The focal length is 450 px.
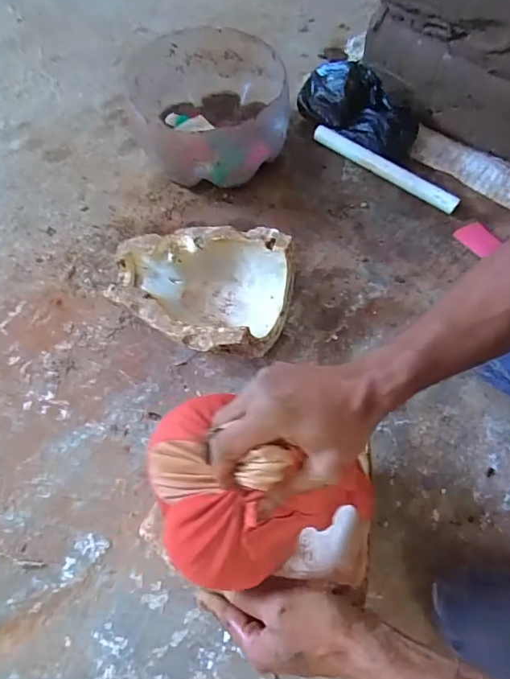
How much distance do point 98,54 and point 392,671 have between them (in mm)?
1103

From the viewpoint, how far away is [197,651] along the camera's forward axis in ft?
1.53

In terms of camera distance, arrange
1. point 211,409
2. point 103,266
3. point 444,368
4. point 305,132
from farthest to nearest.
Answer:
1. point 305,132
2. point 103,266
3. point 211,409
4. point 444,368

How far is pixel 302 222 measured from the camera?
701mm

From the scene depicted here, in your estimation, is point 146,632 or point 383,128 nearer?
point 146,632

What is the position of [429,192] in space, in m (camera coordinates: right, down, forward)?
(0.273, -0.228, 0.695)

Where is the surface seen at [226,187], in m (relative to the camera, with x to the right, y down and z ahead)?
(-0.043, -0.239, 0.725)

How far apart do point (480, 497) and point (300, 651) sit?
0.30 m

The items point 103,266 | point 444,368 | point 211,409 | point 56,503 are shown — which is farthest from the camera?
point 103,266

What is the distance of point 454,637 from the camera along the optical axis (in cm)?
41.7

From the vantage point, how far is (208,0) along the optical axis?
100.7 cm

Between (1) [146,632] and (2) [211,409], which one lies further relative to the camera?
(1) [146,632]

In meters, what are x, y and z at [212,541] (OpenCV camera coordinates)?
(-0.032, 0.156, 0.345)

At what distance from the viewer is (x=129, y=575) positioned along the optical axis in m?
0.51

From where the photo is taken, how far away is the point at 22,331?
650 mm

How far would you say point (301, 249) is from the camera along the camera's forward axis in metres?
0.68

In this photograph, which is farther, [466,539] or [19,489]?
[19,489]

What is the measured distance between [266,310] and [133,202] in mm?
312

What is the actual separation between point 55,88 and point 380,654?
100.7 centimetres

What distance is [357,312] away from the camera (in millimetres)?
632

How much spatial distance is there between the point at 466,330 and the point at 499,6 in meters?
0.50

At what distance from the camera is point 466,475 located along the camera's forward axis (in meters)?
0.53

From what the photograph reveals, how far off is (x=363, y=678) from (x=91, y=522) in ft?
1.14
